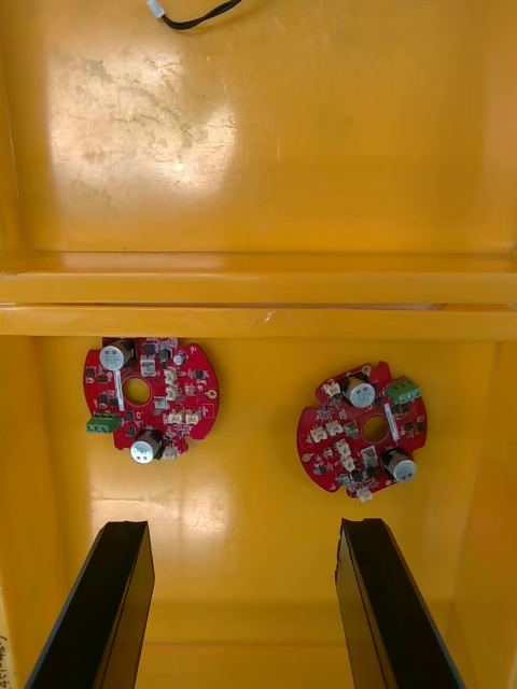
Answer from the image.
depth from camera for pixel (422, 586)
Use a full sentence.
Pixel (422, 586) is at a depth of 324 mm.
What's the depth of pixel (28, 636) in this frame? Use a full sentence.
The distance between the lens and pixel (28, 636) is 273 mm.
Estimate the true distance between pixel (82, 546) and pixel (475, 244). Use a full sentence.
Pixel (82, 546) and pixel (475, 244) sit about 345 mm from each other.
